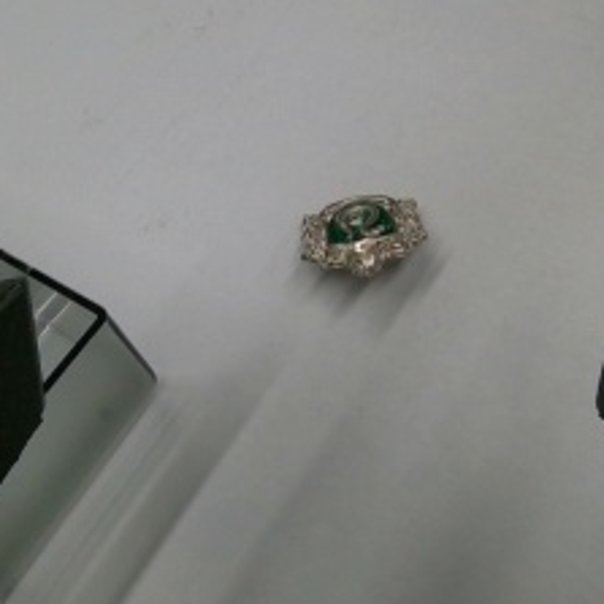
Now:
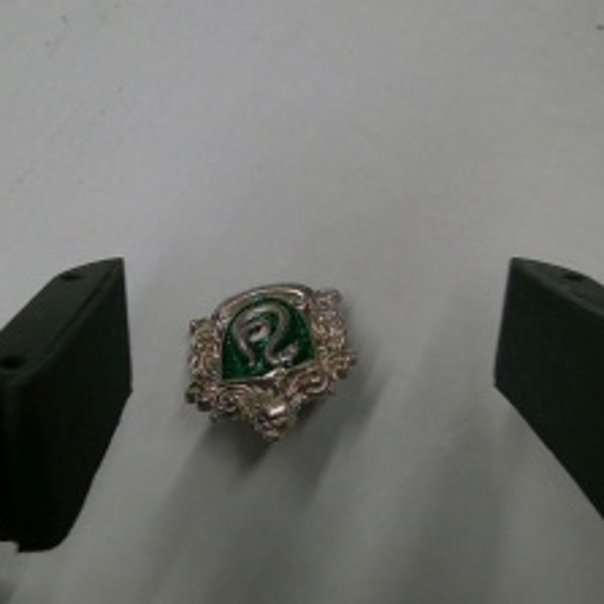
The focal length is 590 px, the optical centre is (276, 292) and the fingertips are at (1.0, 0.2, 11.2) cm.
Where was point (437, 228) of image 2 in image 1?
[492, 165]
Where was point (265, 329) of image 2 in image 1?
[360, 218]
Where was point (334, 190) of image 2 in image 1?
[415, 136]
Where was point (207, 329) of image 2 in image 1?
[316, 219]
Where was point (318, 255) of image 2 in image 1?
[400, 179]
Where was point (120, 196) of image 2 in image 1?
[251, 135]
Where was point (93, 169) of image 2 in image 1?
[230, 116]
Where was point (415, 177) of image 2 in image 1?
[478, 130]
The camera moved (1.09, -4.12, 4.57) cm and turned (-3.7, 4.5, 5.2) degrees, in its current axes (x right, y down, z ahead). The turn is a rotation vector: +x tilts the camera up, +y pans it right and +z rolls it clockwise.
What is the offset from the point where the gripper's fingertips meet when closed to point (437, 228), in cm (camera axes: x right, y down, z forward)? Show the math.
In image 1: (492, 165)
Lens distortion: small
With the camera's turn undone = (492, 165) rotated by (3.7, -4.5, -5.2) degrees = (430, 111)
Disparity in y = 111 - 228 = -117 px
Pixels from centre = 111 - 292 = -181 px
Depth = (focal length * move down - pixels from centre * move ahead) / disparity = (590 * (-4.12) - (-181) * 4.57) / (-117) = (-2430.8 - (-827.17)) / (-117) = -1603.63 / (-117) = 13.7 cm
Right of the camera = (x - centre x) * depth / focal length = (437 - 276) * 13.7 / 590 = 3.7 cm
Down from the camera = (y - centre y) * depth / focal length = (228 - 292) * 13.7 / 590 = -1.5 cm
From the fingertips = (right, down, depth) - fingertips = (3.7, -1.5, 13.7) - (1.0, 0.2, 11.2) = (2.7, -1.7, 2.5) cm
Is that point where the fingertips would close? no
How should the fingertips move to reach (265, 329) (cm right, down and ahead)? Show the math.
In image 1: (360, 218)
Lens distortion: small
With the camera's turn undone = (360, 218) rotated by (3.7, -4.5, -5.2) degrees = (305, 174)
Disparity in y = 174 - 329 = -155 px
Pixels from centre = 174 - 292 = -118 px
Depth = (focal length * move down - pixels from centre * move ahead) / disparity = (590 * (-4.12) - (-118) * 4.57) / (-155) = (-2430.8 - (-539.26)) / (-155) = -1891.54 / (-155) = 12.2 cm
Right of the camera = (x - centre x) * depth / focal length = (265 - 276) * 12.2 / 590 = -0.2 cm
Down from the camera = (y - centre y) * depth / focal length = (329 - 292) * 12.2 / 590 = 0.8 cm
From the fingertips = (right, down, depth) - fingertips = (-0.2, 0.8, 12.2) - (1.0, 0.2, 11.2) = (-1.2, 0.6, 1.0) cm
Is that point where the fingertips would close? maybe
